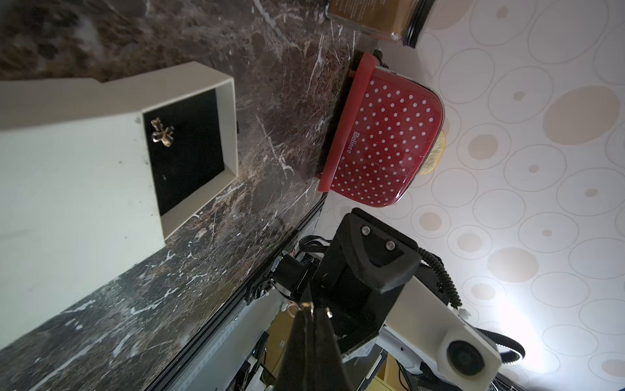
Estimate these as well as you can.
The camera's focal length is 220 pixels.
What depth would a depth sensor at the camera report for the spot at pixel (146, 254) (cm)? Number only.
Answer: 12.4
What depth would a depth sensor at the camera report for the spot at pixel (505, 246) (cm)? Number only.
Answer: 58.1
What depth would a depth sensor at the camera report for the spot at pixel (424, 326) (cm)? Number only.
Answer: 18.0
